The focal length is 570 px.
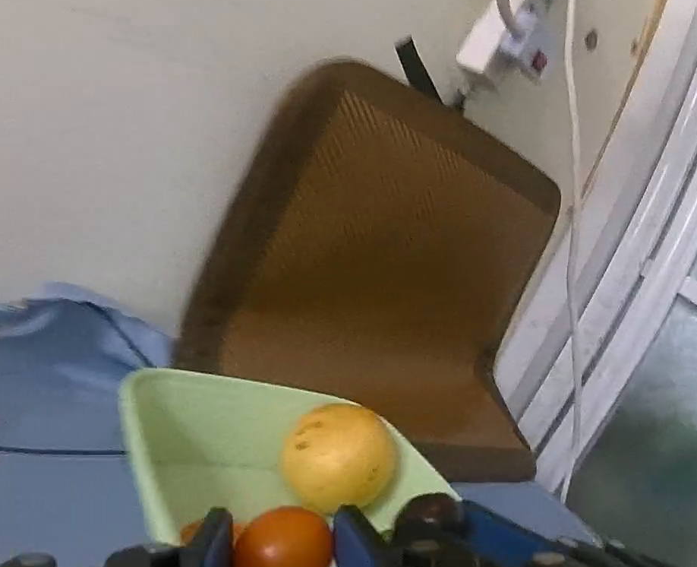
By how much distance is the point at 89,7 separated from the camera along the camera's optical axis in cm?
28.8

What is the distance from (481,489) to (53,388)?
336mm

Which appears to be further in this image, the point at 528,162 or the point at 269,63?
the point at 528,162

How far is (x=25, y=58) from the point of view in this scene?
0.917ft

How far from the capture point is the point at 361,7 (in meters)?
0.384

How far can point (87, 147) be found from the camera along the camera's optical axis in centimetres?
32.5

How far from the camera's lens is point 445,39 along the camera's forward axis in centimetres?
43.2

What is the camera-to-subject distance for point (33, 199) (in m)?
0.318

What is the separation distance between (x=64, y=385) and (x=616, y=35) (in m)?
0.634

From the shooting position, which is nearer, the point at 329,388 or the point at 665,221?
the point at 329,388

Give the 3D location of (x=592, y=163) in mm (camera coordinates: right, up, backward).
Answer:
(283, 149, -607)

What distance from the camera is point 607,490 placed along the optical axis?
0.553 metres

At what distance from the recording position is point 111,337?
372 millimetres

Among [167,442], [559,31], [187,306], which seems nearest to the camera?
[167,442]

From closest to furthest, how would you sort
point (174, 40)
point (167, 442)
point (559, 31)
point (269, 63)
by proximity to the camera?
point (167, 442)
point (174, 40)
point (269, 63)
point (559, 31)

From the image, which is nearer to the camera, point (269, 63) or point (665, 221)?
point (269, 63)

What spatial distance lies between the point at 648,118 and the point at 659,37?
10.9 centimetres

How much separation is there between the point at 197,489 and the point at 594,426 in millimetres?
449

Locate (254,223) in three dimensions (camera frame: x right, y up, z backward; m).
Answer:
(-0.065, 0.043, -0.392)

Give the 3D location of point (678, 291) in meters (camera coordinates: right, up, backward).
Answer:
(0.345, 0.007, -0.522)

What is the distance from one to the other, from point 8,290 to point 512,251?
1.495 ft

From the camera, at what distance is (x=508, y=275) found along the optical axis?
0.576 m

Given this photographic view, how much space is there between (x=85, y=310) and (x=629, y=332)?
516 millimetres
